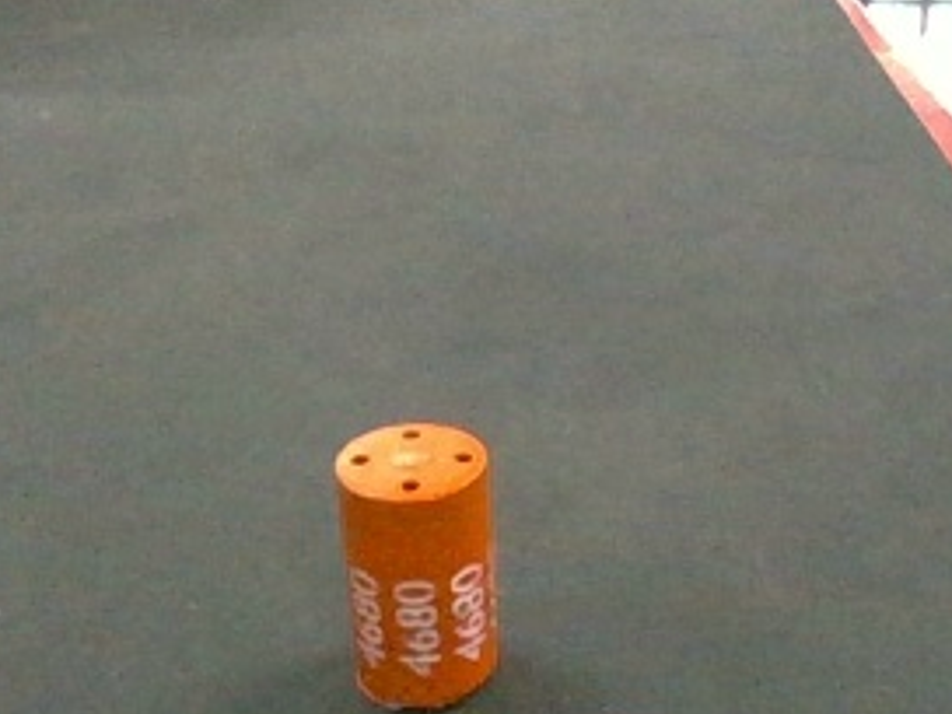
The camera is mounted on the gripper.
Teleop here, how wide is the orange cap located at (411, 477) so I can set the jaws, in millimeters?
41 millimeters

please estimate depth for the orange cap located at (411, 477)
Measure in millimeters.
398 millimeters

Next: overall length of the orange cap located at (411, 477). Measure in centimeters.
8.5 centimeters

